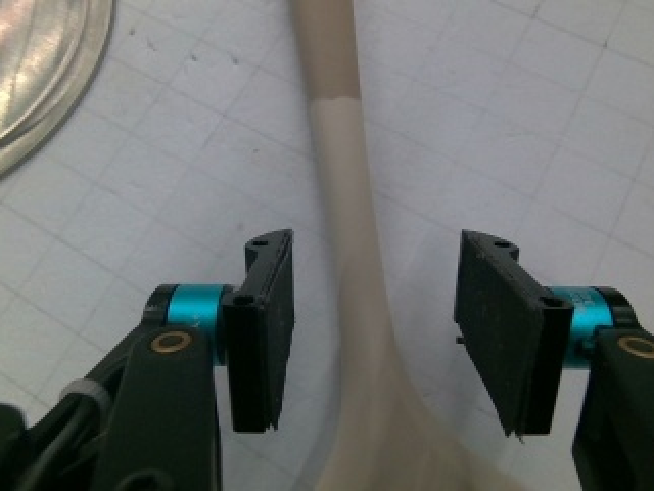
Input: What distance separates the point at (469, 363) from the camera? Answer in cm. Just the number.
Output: 11.9
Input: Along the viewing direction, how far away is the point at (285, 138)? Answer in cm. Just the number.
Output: 13.9
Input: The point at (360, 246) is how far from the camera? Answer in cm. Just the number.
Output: 12.9
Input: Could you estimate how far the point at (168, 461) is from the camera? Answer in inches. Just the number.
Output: 1.9
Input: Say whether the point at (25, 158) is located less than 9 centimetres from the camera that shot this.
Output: nope
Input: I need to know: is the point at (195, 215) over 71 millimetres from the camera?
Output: yep
